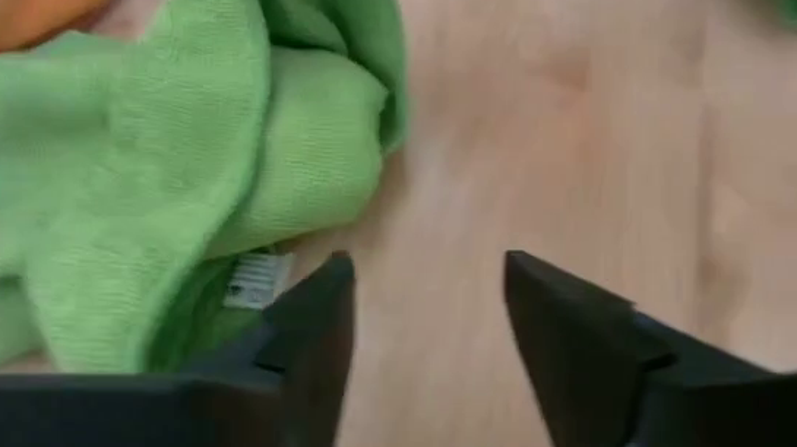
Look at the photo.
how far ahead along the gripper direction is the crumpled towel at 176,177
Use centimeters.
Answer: 4.3 centimeters
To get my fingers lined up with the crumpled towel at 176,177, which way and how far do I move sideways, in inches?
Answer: left 2.9 inches
